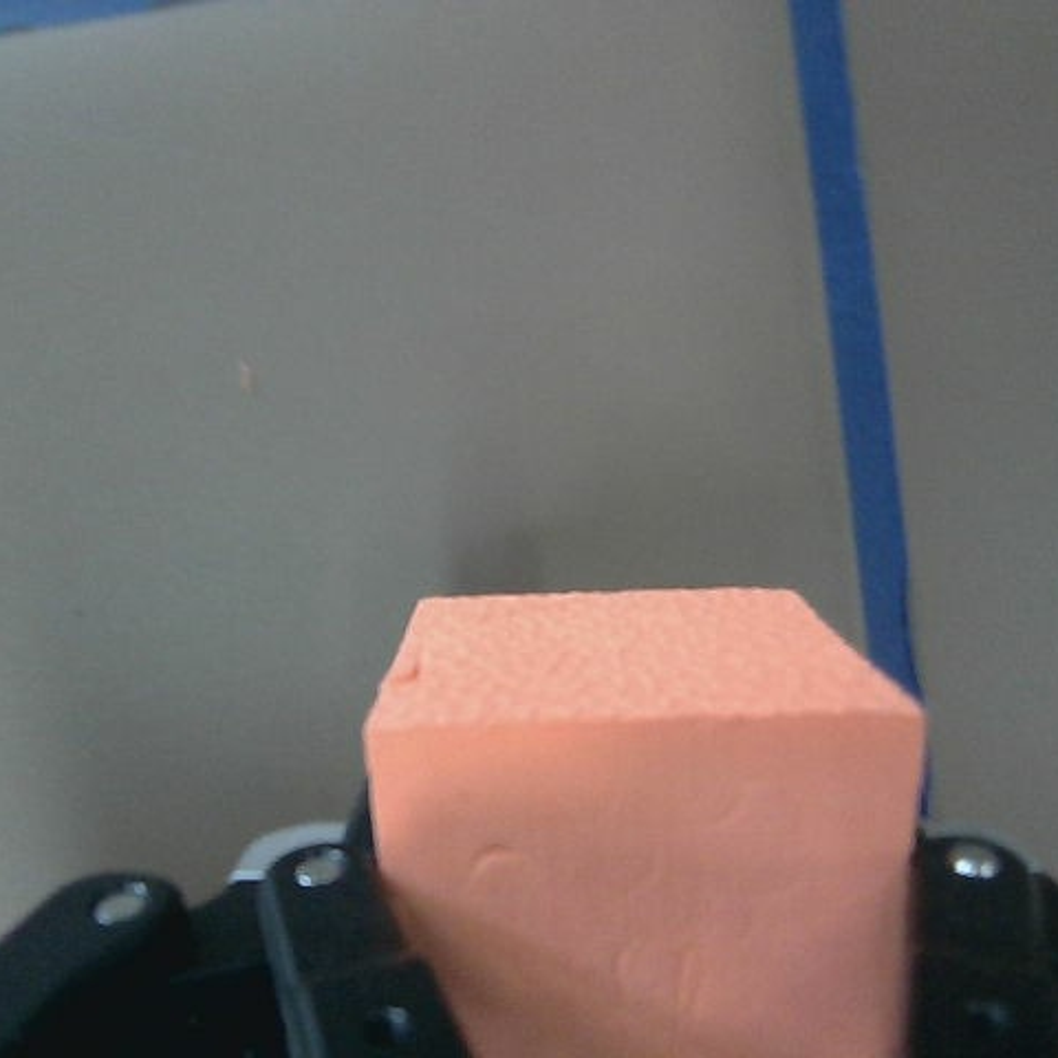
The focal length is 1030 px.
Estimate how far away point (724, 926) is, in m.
0.109
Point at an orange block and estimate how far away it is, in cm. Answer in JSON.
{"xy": [646, 794], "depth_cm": 10.6}
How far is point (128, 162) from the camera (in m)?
0.166
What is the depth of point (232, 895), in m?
0.107
